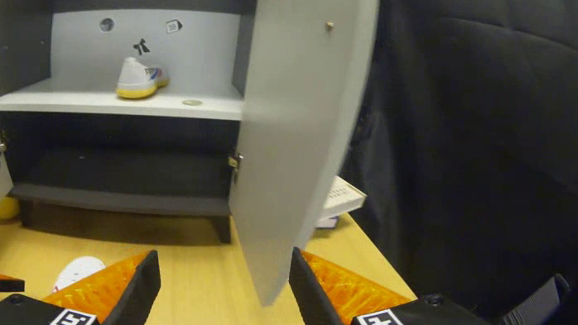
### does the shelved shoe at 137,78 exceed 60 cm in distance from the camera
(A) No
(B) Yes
(A) No

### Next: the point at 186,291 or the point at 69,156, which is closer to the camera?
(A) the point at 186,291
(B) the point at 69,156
(A) the point at 186,291

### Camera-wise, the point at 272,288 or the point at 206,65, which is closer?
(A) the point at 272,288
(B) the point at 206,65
(A) the point at 272,288

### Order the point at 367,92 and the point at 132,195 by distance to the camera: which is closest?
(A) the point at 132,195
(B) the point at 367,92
(A) the point at 132,195

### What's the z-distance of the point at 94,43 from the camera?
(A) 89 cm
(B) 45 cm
(B) 45 cm

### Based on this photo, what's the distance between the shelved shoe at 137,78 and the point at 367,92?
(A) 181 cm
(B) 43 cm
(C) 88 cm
(C) 88 cm

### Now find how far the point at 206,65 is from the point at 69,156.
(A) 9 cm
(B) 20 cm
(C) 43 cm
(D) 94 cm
(C) 43 cm

